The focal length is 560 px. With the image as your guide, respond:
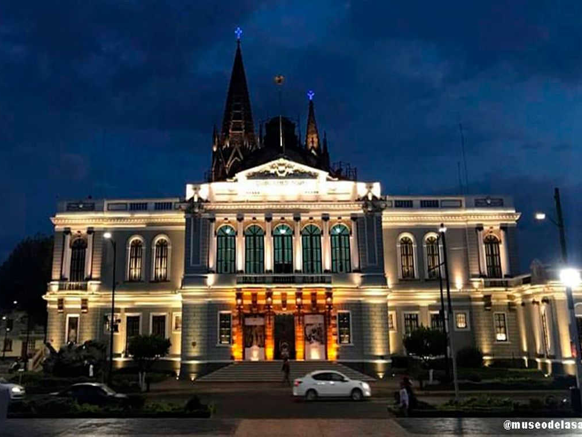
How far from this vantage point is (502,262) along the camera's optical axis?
164ft

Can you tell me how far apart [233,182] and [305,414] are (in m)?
28.2

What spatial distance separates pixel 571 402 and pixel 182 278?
33.5 m

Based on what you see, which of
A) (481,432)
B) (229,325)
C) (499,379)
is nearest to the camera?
(481,432)

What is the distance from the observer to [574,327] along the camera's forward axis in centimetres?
2189

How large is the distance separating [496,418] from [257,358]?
88.0 ft

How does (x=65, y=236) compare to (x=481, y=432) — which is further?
(x=65, y=236)

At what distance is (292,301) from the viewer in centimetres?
4541

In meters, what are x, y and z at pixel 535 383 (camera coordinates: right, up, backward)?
(15.02, -10.14, -34.71)

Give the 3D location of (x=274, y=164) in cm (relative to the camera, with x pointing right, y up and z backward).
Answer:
(-138, 463, -4817)

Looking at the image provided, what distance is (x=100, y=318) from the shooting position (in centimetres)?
4840

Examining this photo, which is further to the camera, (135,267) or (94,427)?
(135,267)

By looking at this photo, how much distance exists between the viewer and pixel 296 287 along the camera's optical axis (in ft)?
147

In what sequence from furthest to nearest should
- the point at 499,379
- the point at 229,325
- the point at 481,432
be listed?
1. the point at 229,325
2. the point at 499,379
3. the point at 481,432

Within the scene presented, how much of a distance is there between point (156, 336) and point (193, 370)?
425 centimetres

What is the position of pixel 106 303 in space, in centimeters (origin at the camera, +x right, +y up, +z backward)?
(-1611, -741, -4865)

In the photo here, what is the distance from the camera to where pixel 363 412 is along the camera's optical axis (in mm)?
23824

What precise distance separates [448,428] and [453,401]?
5.44 m

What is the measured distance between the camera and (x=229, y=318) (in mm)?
45198

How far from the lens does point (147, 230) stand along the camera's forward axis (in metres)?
50.0

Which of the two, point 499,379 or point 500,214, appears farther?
point 500,214

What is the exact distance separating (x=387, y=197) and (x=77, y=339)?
3002 cm

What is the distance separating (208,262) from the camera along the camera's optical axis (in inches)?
1820
